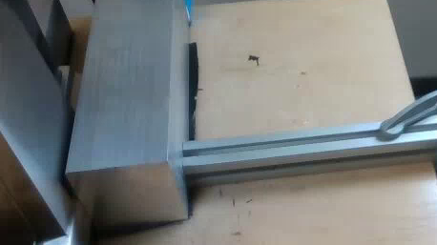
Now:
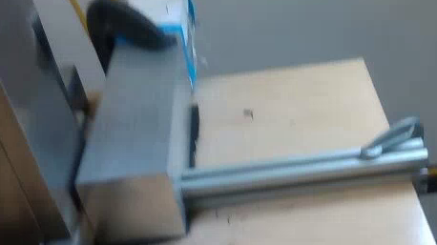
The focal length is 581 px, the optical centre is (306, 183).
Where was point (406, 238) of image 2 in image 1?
[425, 234]
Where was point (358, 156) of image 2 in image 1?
[376, 134]
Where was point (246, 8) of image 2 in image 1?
out of view
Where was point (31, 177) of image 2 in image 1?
[16, 181]
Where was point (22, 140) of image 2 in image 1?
[2, 146]
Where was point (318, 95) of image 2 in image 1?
[331, 39]
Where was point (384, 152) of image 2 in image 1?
[405, 129]
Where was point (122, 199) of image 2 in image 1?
[118, 187]
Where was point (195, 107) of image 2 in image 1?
[192, 45]
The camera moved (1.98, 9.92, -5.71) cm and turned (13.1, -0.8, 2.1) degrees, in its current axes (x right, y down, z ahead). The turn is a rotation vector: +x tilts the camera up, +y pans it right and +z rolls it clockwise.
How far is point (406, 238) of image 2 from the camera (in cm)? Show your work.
In image 1: (425, 234)
Lens distortion: small
With the camera's turn undone = (425, 234) rotated by (-13.1, 0.8, -2.1) degrees = (444, 369)
Parallax in y = 369 - 238 = 131 px
Pixels from centre = 369 - 183 = 186 px
Depth = (focal length × move down - pixels from centre × move ahead) / parallax = (581 × 9.92 - 186 × (-5.71)) / 131 = (5763.52 - (-1062.06)) / 131 = 6825.58 / 131 = 52.1 cm
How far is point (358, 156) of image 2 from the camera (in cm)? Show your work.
In image 1: (376, 134)
Lens distortion: small
With the camera's turn undone = (376, 134) rotated by (-13.1, 0.8, -2.1) degrees = (385, 265)
Parallax in y = 265 - 156 = 109 px
Pixels from centre = 265 - 183 = 82 px
Depth = (focal length × move down - pixels from centre × move ahead) / parallax = (581 × 9.92 - 82 × (-5.71)) / 109 = (5763.52 - (-468.22)) / 109 = 6231.74 / 109 = 57.2 cm
